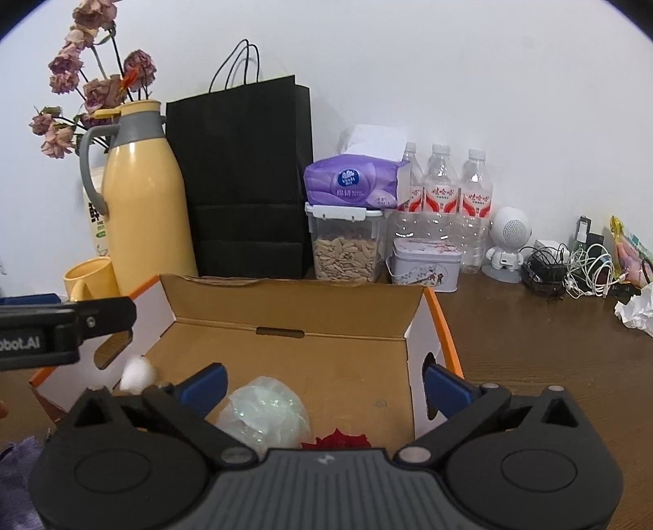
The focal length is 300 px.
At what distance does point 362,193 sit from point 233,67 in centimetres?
38.0

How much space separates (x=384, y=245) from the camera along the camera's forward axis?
0.459 meters

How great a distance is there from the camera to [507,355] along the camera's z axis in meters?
0.306

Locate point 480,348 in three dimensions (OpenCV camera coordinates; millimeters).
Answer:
(179, 64, 322)

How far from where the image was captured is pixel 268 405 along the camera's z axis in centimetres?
18.3

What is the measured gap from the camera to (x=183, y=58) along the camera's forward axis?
0.436 metres

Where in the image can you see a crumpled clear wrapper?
[265,412]

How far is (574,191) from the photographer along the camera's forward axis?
0.443 m

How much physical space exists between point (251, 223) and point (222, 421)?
0.358 meters

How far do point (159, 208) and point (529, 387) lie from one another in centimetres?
50.1

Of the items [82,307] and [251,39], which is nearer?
[82,307]

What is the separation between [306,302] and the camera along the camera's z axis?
33.5 cm

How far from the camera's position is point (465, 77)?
0.398 m

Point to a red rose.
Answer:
[336,440]

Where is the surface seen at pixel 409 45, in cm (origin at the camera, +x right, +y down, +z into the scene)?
(14.5, -43.9, 38.8)

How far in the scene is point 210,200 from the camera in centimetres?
46.8

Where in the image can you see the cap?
(138,379)

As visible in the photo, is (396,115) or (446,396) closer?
(446,396)

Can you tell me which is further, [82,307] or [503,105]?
[503,105]

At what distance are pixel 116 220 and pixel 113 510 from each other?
16.60 inches
